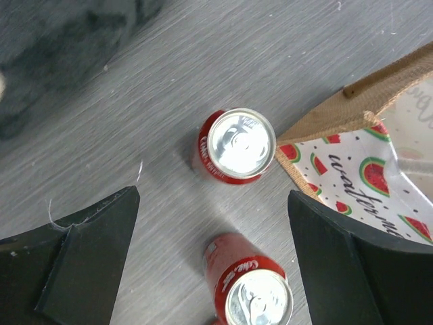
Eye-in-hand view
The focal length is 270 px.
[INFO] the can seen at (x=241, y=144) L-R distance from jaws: 2.1 centimetres right
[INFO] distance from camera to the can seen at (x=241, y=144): 20.3 centimetres
